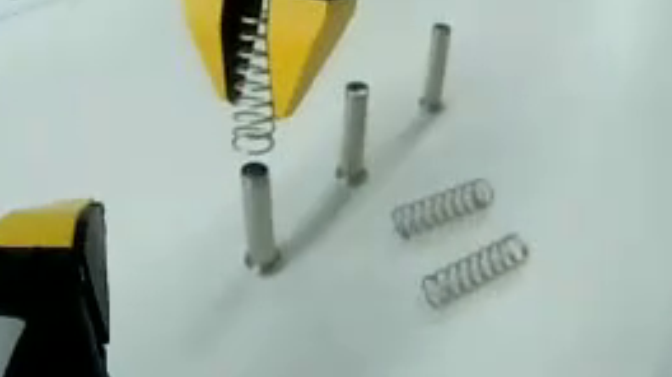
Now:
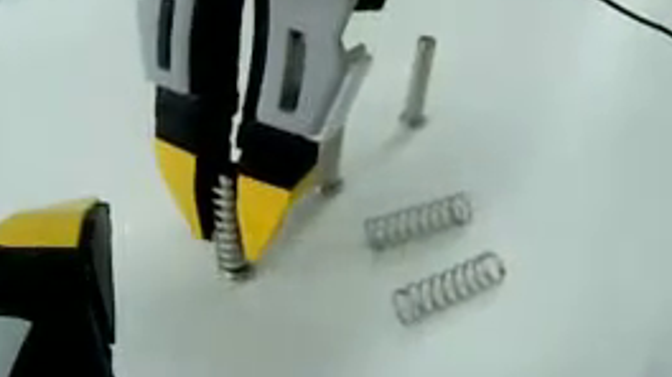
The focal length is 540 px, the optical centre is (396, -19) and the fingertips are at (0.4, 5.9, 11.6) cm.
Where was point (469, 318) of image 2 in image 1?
[493, 301]
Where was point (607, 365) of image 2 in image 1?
[627, 343]
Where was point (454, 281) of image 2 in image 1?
[479, 264]
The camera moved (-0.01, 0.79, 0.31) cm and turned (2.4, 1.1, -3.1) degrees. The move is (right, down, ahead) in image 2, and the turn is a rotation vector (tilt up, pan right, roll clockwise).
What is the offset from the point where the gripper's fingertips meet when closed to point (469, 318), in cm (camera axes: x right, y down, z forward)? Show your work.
In image 1: (493, 301)
Lens distortion: too large to triangulate
Depth ≈ 19.7 cm
Right of the camera ≈ 3.1 cm
Down from the camera ≈ 14.4 cm
From the fingertips = (right, down, depth) − fingertips = (3.1, 14.4, 19.7) − (0.4, 5.9, 11.6) = (2.7, 8.5, 8.1) cm
Would the fingertips close on that exact spot? no
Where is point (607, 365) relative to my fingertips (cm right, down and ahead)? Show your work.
In image 1: (627, 343)
Lens distortion: too large to triangulate
Depth ≈ 17.2 cm
Right of the camera ≈ 8.9 cm
Down from the camera ≈ 16.2 cm
From the fingertips = (right, down, depth) − fingertips = (8.9, 16.2, 17.2) − (0.4, 5.9, 11.6) = (8.5, 10.3, 5.6) cm
Would the fingertips close on that exact spot? no
